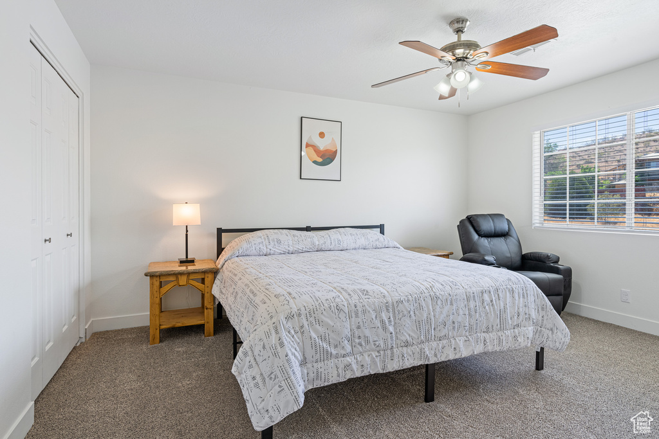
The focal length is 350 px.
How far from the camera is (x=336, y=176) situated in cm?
433

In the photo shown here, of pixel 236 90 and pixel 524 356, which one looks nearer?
pixel 524 356

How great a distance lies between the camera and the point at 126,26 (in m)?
2.60

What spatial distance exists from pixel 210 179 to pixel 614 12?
3.62 meters

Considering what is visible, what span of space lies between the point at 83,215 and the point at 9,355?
171cm

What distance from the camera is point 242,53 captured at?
9.97 feet

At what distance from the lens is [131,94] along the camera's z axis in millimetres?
3400

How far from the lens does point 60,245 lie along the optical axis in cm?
251

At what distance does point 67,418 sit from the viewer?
188 cm

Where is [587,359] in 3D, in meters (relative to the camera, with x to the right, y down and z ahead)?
(1.97, 1.07, 2.66)

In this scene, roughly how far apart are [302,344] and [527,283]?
1596mm

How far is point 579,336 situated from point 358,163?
291 cm

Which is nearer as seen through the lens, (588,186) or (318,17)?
(318,17)

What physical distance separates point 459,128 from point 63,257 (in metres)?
4.94

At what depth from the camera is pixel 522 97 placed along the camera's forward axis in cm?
427

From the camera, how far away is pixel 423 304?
1944 millimetres

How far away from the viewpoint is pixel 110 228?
3354mm

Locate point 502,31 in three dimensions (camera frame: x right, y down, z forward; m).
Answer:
(1.32, -1.43, 2.66)

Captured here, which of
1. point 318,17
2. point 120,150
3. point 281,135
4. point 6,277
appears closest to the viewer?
point 6,277

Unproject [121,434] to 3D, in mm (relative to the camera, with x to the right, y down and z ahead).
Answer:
(-1036, 1073, 1744)

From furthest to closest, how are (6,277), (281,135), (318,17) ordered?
(281,135) > (318,17) > (6,277)

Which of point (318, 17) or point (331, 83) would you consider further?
point (331, 83)

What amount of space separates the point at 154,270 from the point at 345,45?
8.23 ft
